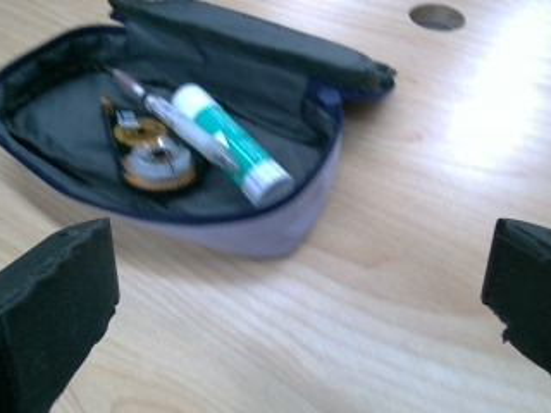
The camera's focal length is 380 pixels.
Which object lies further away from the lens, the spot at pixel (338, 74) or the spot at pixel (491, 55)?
the spot at pixel (491, 55)
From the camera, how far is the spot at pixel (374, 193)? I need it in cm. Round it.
about 22 cm
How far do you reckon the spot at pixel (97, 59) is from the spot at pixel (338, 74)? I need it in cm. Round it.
about 19 cm
